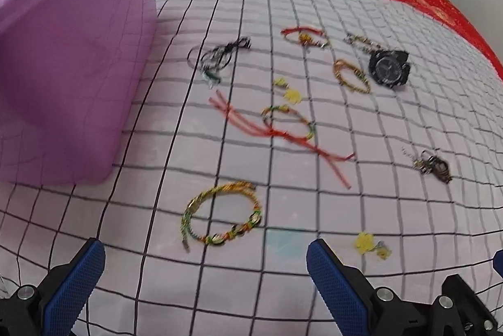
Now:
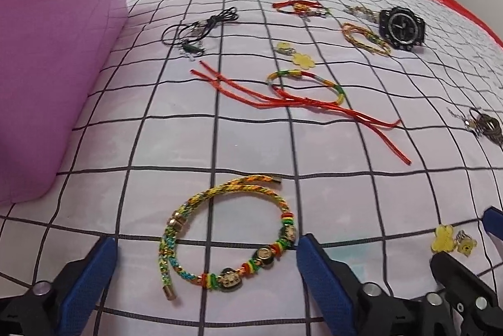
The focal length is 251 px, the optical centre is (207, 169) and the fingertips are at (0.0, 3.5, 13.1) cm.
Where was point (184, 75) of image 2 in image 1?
[204, 100]
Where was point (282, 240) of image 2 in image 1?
[251, 221]
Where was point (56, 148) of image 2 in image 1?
[111, 146]
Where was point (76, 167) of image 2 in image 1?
[127, 163]
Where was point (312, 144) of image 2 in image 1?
[282, 166]
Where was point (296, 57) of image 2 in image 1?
[288, 92]
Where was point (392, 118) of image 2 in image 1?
[347, 153]
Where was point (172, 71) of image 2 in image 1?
[195, 94]
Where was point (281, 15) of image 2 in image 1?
[286, 44]
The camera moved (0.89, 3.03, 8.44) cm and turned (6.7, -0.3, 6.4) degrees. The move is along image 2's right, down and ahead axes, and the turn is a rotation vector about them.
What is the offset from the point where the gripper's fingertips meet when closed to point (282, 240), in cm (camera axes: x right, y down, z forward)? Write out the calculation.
Match in image 1: (251, 221)
Lens distortion: small
With the camera's turn undone = (251, 221) rotated by (-6.7, 0.3, -6.4) degrees = (261, 247)
Disparity in x = 261 - 282 = -21 px
Pixels from centre = 261 - 207 = 54 px
Depth = (focal length × move right - pixels from centre × move ahead) / disparity = (251 × 0.89 - 54 × 8.44) / (-21) = (223.39 - 455.76) / (-21) = -232.37 / (-21) = 11.1 cm
Right of the camera ≈ 3.5 cm
Down from the camera ≈ 3.3 cm
From the fingertips = (right, down, depth) - fingertips = (3.5, 3.3, 11.1) - (0.0, 3.5, 13.1) = (3.5, -0.2, -2.0) cm
Between the fingers? maybe
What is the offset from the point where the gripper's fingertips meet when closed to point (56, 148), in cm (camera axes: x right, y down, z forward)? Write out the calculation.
Match in image 1: (111, 146)
Lens distortion: too large to triangulate
Depth by eye ≈ 14.3 cm
Right of the camera ≈ -9.9 cm
Down from the camera ≈ -1.4 cm
From the fingertips = (right, down, depth) - fingertips = (-9.9, -1.4, 14.3) - (0.0, 3.5, 13.1) = (-9.9, -4.9, 1.2) cm
Between the fingers? no
